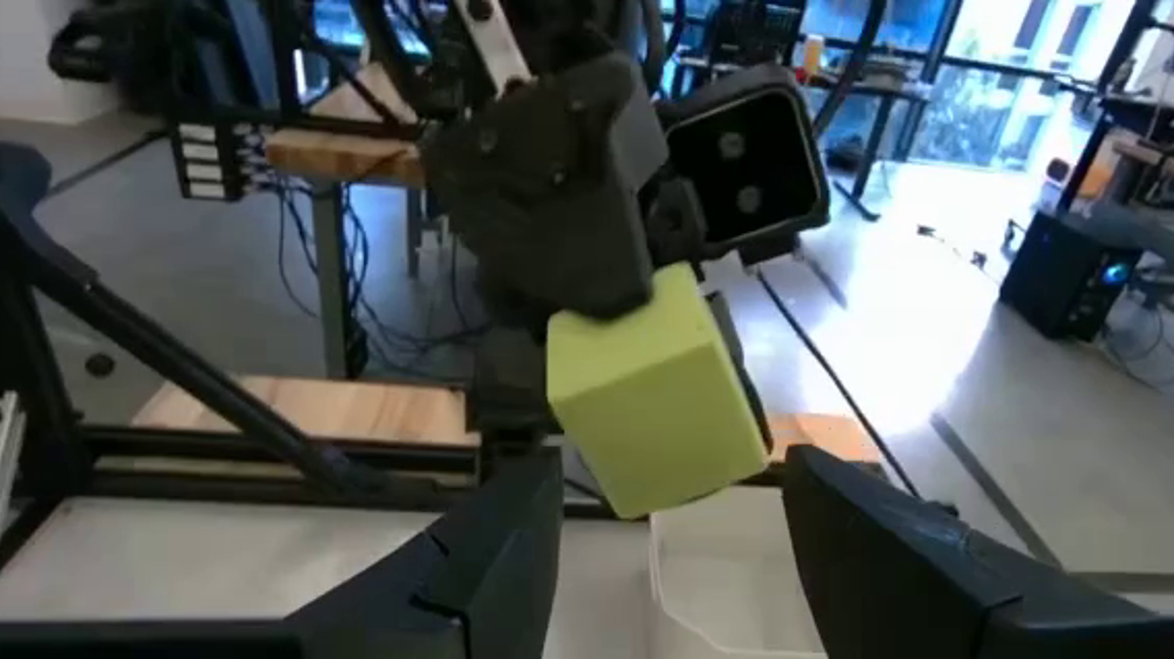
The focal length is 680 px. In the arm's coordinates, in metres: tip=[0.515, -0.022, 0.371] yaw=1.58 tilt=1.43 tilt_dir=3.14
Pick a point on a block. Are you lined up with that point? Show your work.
Block: at (652, 414)
Going straight down, the gripper lands at: (691, 486)
Offset right in the picture ≈ -0.008 m
Offset up in the picture ≈ 0.005 m
Picture right, in the arm's axes = (cos(yaw), sin(yaw)) = (cos(1.58), sin(1.58)) = (-0.009, 1.000)
Picture up, in the arm's axes = (-sin(yaw), cos(yaw)) = (-1.000, -0.009)
Move = offset right × picture right + offset up × picture up = -0.008 × (-0.009, 1.000) + 0.005 × (-1.000, -0.009) = (-0.005, -0.008) m
Goal = tip + move = (0.515, -0.022) + (-0.005, -0.008) = (0.510, -0.030) m
Distance to move = √((-0.005)² + (-0.008)²) = 0.009 m
Lined up (within 0.02 m)? 0.009 < 0.02, so yes
